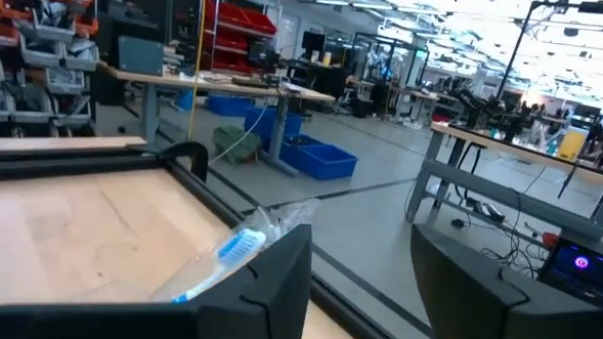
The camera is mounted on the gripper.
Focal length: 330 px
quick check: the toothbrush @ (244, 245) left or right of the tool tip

left

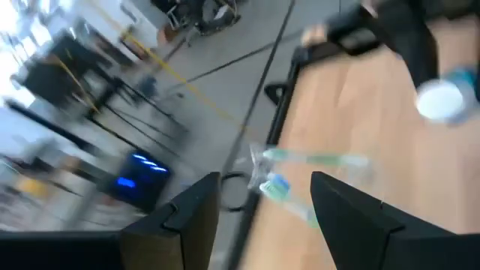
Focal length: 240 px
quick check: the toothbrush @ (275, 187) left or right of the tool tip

right

